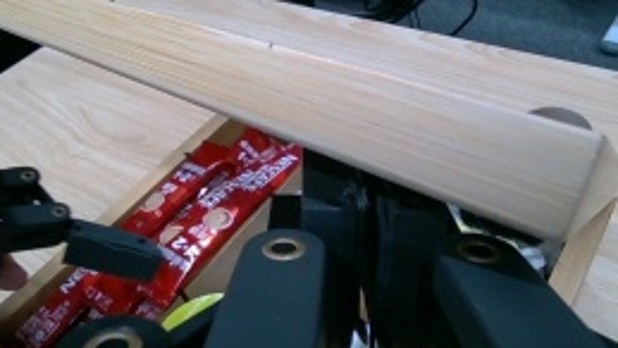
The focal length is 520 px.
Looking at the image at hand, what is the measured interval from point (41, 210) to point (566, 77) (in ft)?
1.286

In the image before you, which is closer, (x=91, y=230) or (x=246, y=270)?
(x=246, y=270)

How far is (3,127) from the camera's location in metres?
0.502

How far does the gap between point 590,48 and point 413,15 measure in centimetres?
53.7

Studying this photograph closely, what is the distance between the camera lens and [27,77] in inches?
22.06

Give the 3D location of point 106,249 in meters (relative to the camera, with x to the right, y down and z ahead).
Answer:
(-0.087, 0.032, 0.224)

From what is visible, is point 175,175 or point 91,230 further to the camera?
point 175,175

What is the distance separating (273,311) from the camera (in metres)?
0.061

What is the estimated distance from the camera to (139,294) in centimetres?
24.8

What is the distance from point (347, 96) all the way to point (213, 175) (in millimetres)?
232

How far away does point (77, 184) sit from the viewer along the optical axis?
16.83 inches

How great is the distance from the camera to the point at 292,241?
7.6 centimetres

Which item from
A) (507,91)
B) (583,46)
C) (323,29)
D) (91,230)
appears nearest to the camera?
(91,230)

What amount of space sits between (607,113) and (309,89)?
0.380 meters

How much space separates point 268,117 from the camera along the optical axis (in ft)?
0.272

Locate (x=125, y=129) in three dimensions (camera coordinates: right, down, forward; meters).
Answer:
(-0.166, -0.040, 0.467)

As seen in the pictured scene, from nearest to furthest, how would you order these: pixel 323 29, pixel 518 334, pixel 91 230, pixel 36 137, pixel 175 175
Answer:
pixel 518 334 < pixel 91 230 < pixel 175 175 < pixel 36 137 < pixel 323 29

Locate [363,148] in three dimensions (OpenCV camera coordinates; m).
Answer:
(0.008, -0.004, 0.075)

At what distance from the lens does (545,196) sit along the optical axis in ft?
0.206

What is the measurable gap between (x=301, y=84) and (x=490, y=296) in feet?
0.134

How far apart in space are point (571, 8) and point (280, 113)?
176.0 centimetres

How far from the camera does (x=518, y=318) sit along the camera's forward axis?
0.061 metres

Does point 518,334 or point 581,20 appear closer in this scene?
point 518,334
